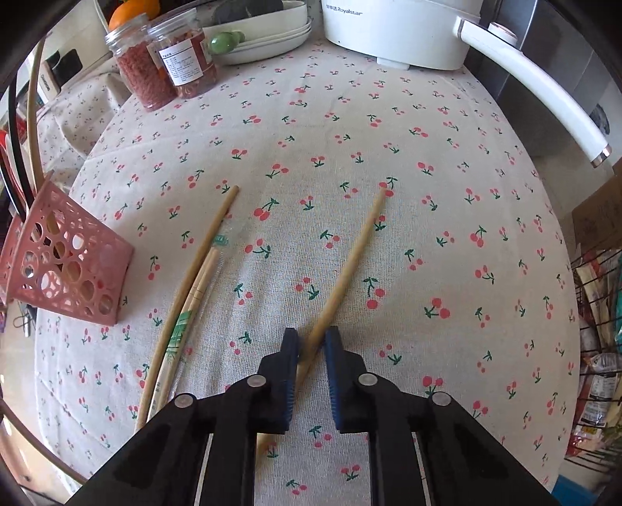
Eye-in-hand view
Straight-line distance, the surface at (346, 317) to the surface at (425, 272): 2.2 inches.
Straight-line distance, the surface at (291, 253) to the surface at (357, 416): 3.9 inches.
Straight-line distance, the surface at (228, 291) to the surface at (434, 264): 5.0 inches.
